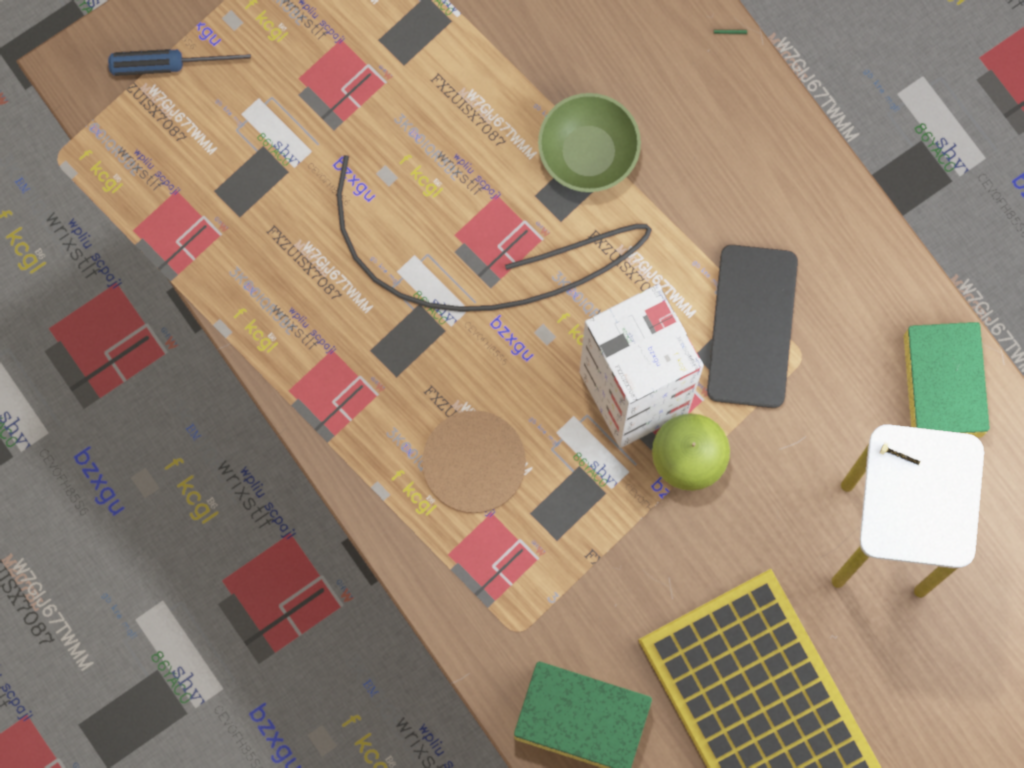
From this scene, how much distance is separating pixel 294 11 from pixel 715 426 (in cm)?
53.9

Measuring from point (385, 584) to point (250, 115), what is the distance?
0.439 m

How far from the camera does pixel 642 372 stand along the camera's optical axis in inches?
88.33

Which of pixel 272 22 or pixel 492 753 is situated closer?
pixel 272 22

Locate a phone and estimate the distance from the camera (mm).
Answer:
[752, 326], 2458 mm

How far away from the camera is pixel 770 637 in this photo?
239.7cm

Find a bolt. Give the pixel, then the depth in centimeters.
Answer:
[899, 454], 219.8 centimeters

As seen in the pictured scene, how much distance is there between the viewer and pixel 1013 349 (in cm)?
338.5

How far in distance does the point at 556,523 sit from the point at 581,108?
0.371m

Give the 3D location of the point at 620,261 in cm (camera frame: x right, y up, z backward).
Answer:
(9.6, 10.8, -247.3)

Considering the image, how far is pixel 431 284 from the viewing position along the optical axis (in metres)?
2.474

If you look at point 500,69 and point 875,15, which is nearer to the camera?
point 500,69

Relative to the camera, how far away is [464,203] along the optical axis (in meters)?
2.489

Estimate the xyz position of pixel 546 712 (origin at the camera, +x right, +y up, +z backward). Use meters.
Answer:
(0.029, -0.277, -2.362)

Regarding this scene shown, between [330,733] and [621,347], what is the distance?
1178 millimetres

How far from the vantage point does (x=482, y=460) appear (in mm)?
2440

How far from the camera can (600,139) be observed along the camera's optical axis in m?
2.495

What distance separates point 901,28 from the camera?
11.365 ft
